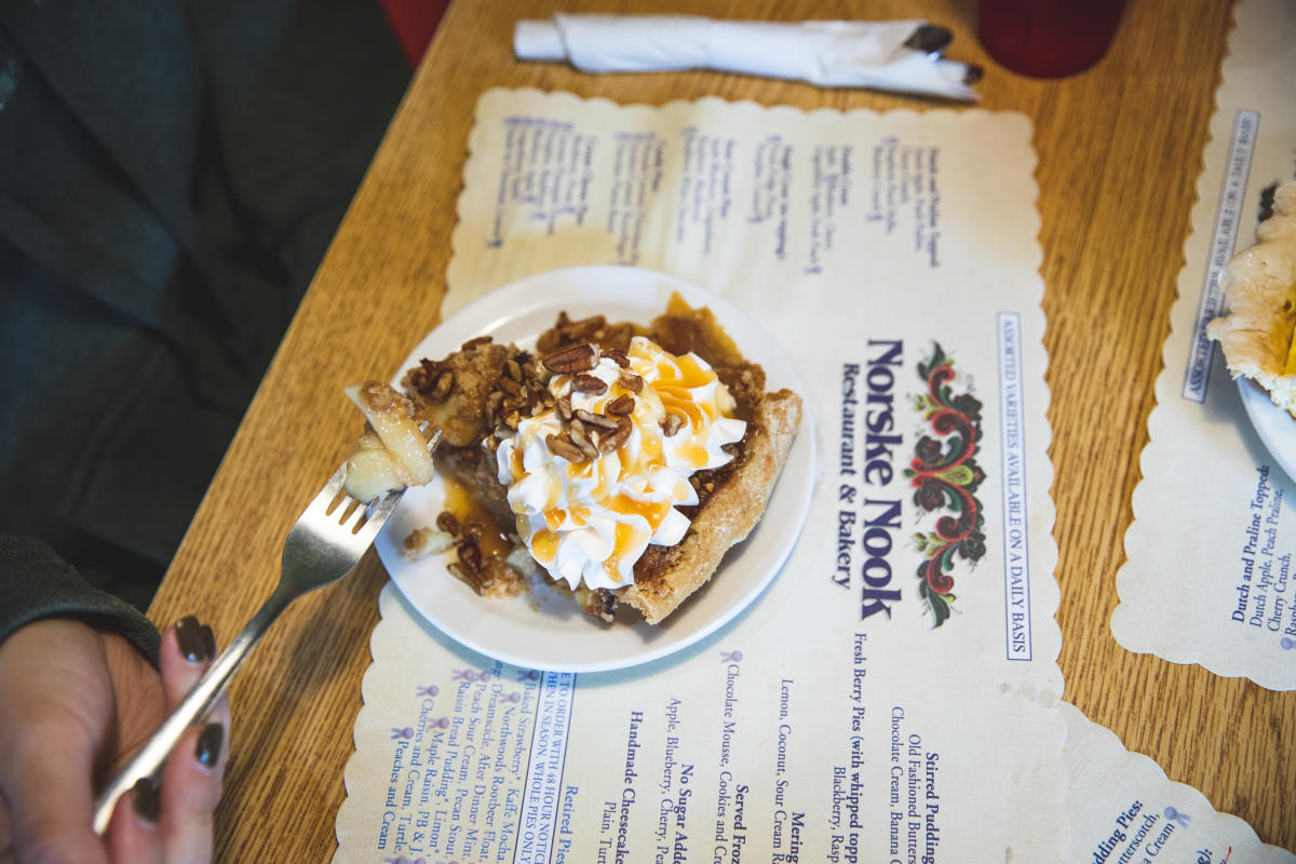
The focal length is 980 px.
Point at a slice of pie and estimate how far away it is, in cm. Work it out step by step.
Pixel: (590, 455)
Opposite edges: (352, 462), (788, 447)
Span in pixels = √((788 - 352)² + (462 - 447)²) = 436 px
Actual span ≈ 16.5 cm
Depth = focal length · actual span / span in pixels = 980 · 16.5 / 436 = 37.1 cm
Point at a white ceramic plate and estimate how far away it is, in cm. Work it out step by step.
Pixel: (543, 609)
Opposite edges: (543, 667), (660, 274)
Span in pixels = √((660 - 543)² + (667 - 274)²) = 410 px
Actual span ≈ 15.9 cm
Depth = focal length · actual span / span in pixels = 980 · 15.9 / 410 = 38.0 cm
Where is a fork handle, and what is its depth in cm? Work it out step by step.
Pixel: (190, 706)
Opposite edges: (95, 831), (292, 586)
Span in pixels = √((292 - 95)² + (831 - 586)²) = 314 px
Actual span ≈ 10.2 cm
Depth = focal length · actual span / span in pixels = 980 · 10.2 / 314 = 31.8 cm
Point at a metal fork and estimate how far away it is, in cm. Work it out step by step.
Pixel: (299, 574)
Opposite edges: (95, 831), (395, 491)
Span in pixels = √((395 - 95)² + (831 - 491)²) = 453 px
Actual span ≈ 16.8 cm
Depth = focal length · actual span / span in pixels = 980 · 16.8 / 453 = 36.3 cm
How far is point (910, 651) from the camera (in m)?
0.378
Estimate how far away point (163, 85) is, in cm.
49.7
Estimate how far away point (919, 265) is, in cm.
44.8
